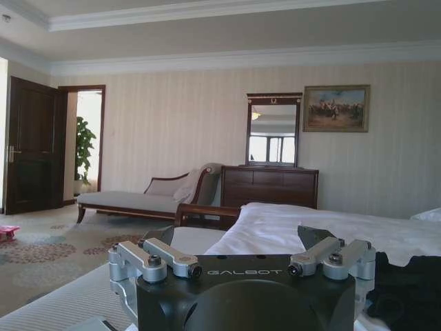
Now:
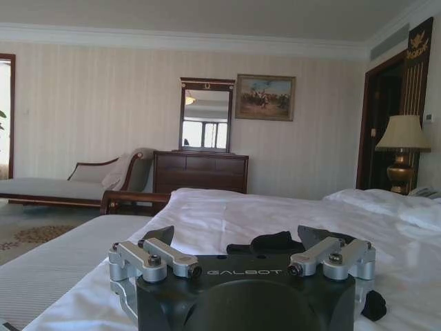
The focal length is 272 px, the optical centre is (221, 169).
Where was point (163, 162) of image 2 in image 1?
[231, 177]
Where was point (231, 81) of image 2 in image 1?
[298, 94]
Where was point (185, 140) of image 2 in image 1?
[252, 155]
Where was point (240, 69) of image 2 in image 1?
[308, 82]
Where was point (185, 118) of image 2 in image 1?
[252, 134]
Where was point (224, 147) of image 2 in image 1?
[292, 161]
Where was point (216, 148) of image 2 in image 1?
[284, 163]
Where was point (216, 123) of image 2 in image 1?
[283, 138]
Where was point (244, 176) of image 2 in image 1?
[314, 192]
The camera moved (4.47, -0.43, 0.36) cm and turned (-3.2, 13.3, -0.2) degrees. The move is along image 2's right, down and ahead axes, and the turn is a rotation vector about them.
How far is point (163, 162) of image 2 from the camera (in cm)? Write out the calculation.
Same point in image 1: (231, 177)
Lens distortion: small
Corrected for the turn = (231, 177) rotated by (3.2, -13.3, 0.2) degrees = (167, 162)
Parallax in x = 167 - 163 = 4 px, too small to triangulate
Estimated depth ~ 329.3 cm
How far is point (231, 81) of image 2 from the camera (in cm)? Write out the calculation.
Same point in image 1: (298, 94)
Lens distortion: small
Corrected for the turn = (298, 94) rotated by (3.2, -13.3, 0.2) degrees = (234, 81)
Parallax in x = 234 - 231 = 3 px, too small to triangulate
Estimated depth ~ 362.2 cm
